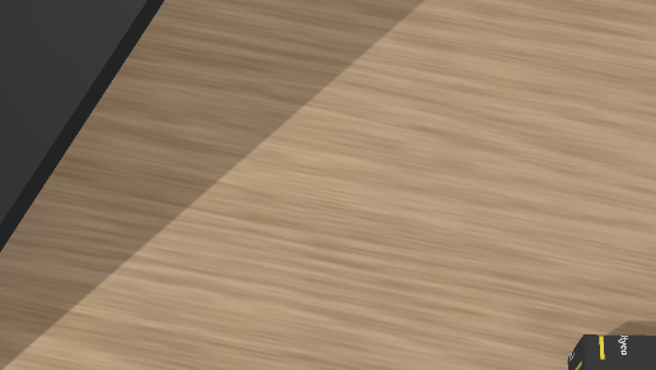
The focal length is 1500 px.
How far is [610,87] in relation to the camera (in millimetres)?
531

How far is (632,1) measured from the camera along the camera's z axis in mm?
543

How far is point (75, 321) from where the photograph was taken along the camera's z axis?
497 millimetres

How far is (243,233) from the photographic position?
20.05 inches

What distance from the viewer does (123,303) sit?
1.639ft

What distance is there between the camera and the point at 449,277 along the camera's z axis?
0.505 meters
